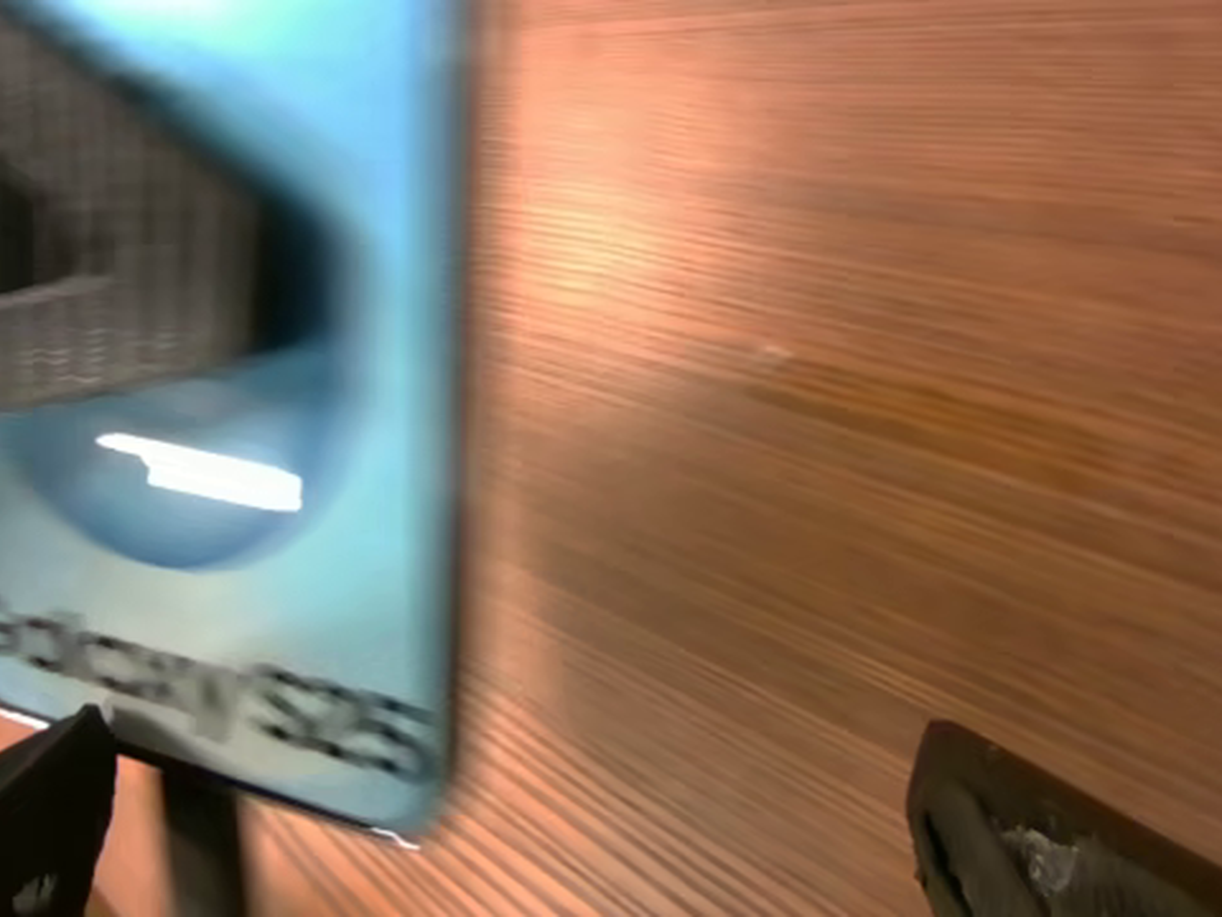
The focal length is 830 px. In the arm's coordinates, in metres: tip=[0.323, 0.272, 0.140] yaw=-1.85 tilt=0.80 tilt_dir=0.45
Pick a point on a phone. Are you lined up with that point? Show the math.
Phone: pixel (197, 526)
Spot straight below the gripper: (512, 759)
Error right in the image ≈ -0.016 m
Error up in the image ≈ 0.027 m
Image right, in the arm's axes = (cos(yaw), sin(yaw)) = (cos(-1.85), sin(-1.85)) = (-0.276, -0.961)
Image up, in the arm's axes = (-sin(yaw), cos(yaw)) = (0.961, -0.276)
Move = error right × image right + error up × image up = -0.016 × (-0.276, -0.961) + 0.027 × (0.961, -0.276) = (0.030, 0.008) m
Target = tip + move = (0.323, 0.272) + (0.030, 0.008) = (0.353, 0.280) m
Length of the move = √(0.030² + 0.008²) = 0.031 m
Lined up (within 0.02 m)? 0.031 ≥ 0.02, so no
